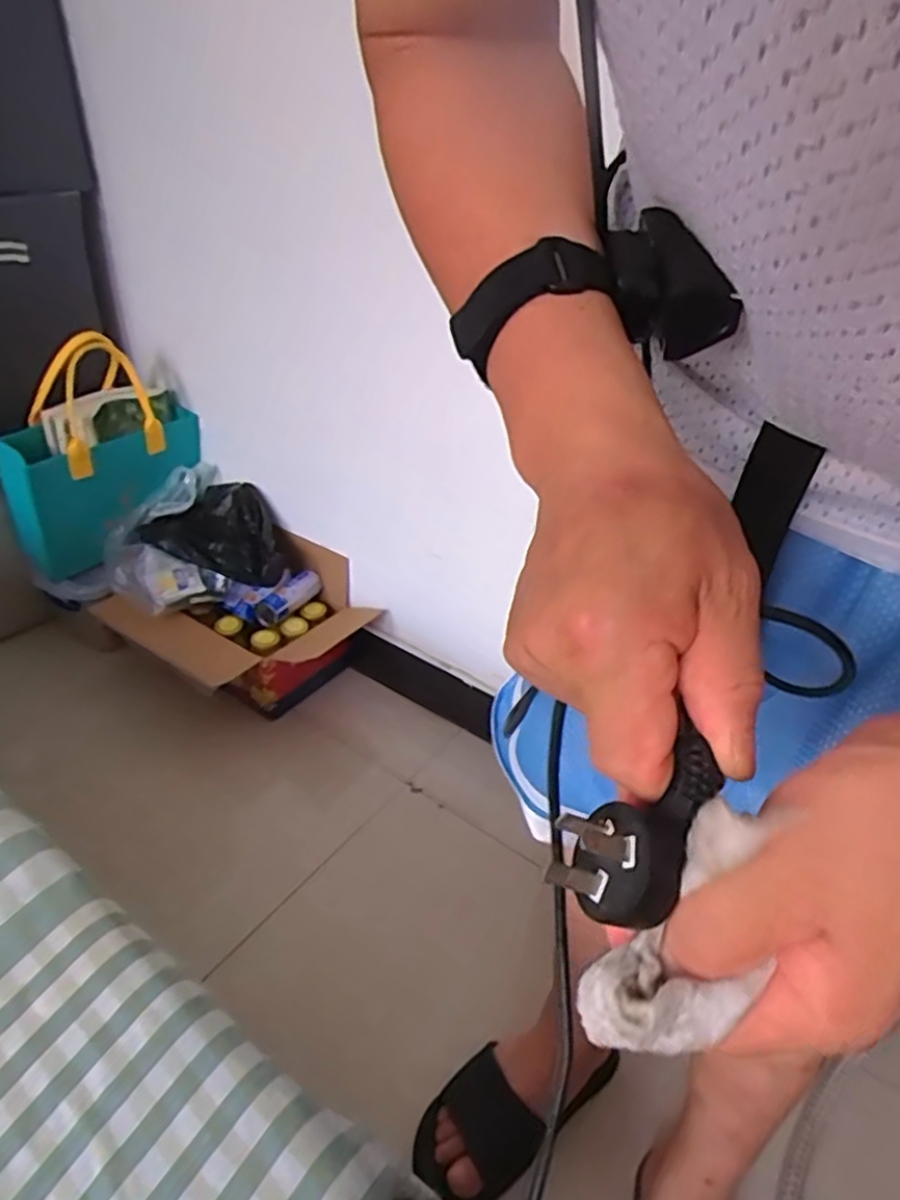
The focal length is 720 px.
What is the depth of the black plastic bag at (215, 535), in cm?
140.3
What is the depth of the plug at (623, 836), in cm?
22.9
